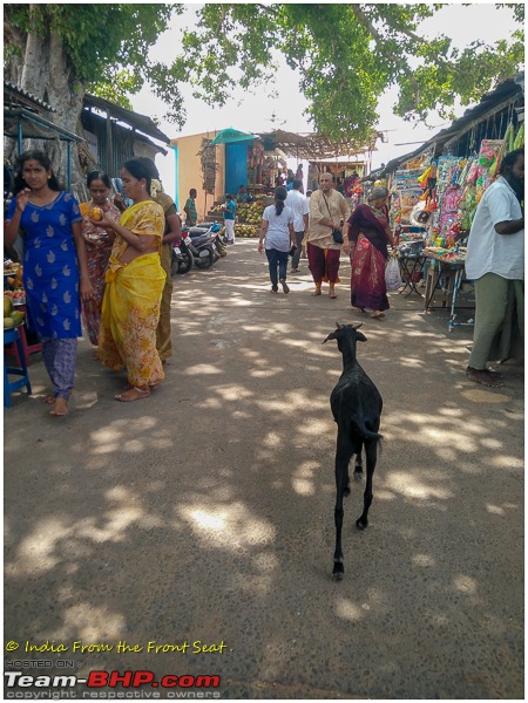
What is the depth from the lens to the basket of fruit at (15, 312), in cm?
389.6
